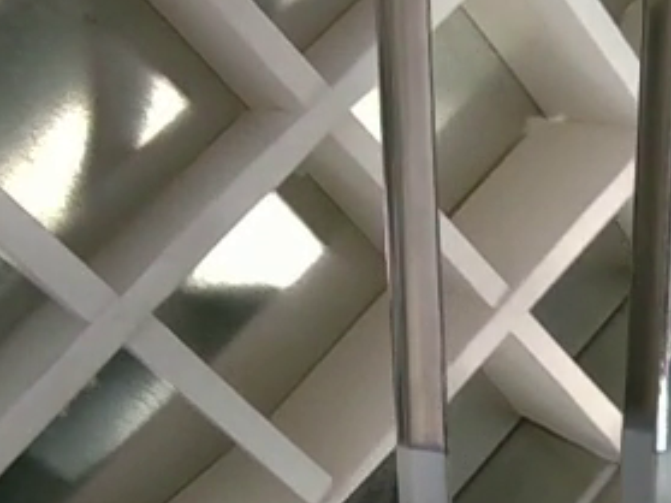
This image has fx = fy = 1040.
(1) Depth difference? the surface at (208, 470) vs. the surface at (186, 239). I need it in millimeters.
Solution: ~51 millimeters
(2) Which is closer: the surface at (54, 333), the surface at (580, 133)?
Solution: the surface at (54, 333)
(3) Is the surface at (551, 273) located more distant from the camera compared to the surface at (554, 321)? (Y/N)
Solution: N
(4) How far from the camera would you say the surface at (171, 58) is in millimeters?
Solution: ~200 millimeters
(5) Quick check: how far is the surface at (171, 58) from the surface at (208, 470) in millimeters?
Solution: ~77 millimeters
